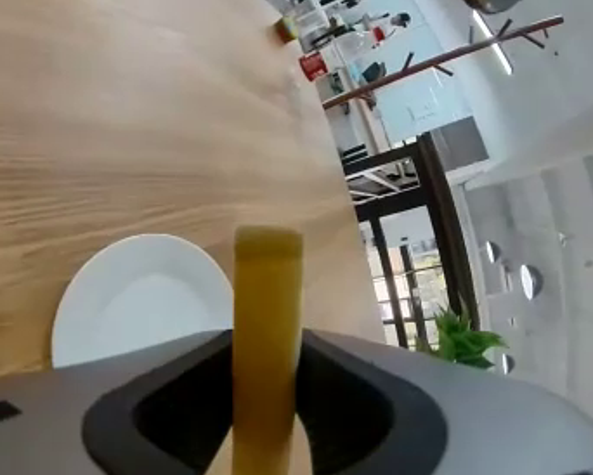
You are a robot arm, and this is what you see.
Question: Please report the distance between the lens and the spot at (97,221). Report lengths in cm. Leave out the unit.
Answer: 15.5

Question: Of the spot at (37,271) and the plate at (130,314), is the latter farther from the camera? Return a boolean.
Answer: True

Question: What's the straight distance from the spot at (260,92) over to the plate at (130,314), in cm? Leave out the unit.
Answer: 39.3

Question: Looking at this photo, is the spot at (260,92) or the spot at (59,299) farther from where the picture was taken?
Answer: spot at (260,92)

